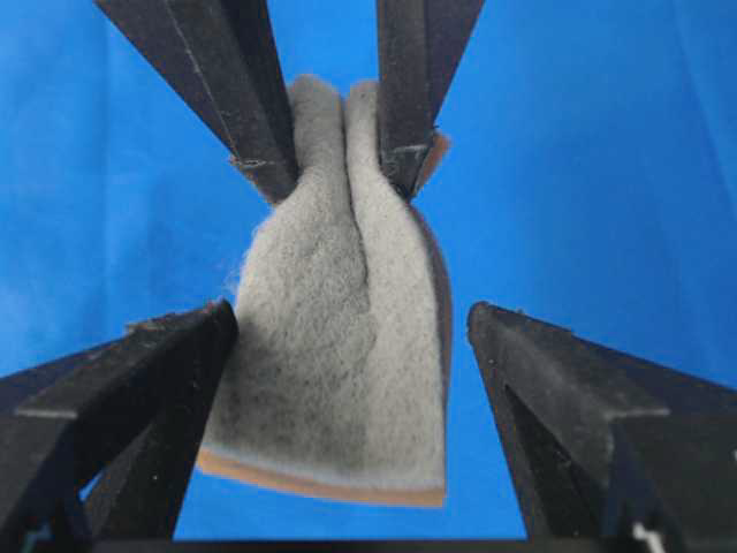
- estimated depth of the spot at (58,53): 15 inches
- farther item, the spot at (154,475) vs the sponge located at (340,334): The sponge located at (340,334)
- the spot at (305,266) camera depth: 6 inches
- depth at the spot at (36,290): 13 inches
